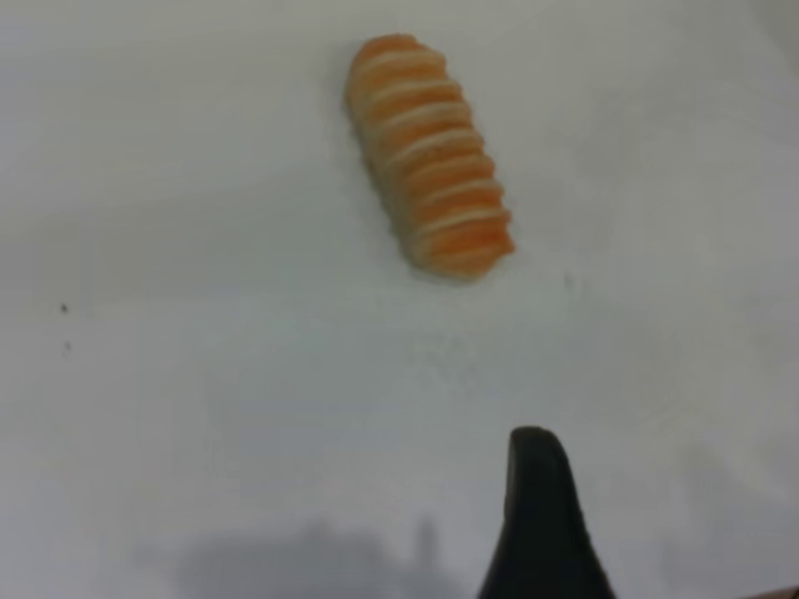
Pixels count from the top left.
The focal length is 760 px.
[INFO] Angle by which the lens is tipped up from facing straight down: 19 degrees
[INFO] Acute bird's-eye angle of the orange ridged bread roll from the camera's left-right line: 70 degrees
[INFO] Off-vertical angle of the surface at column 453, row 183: 88 degrees
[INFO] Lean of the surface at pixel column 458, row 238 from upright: 71 degrees
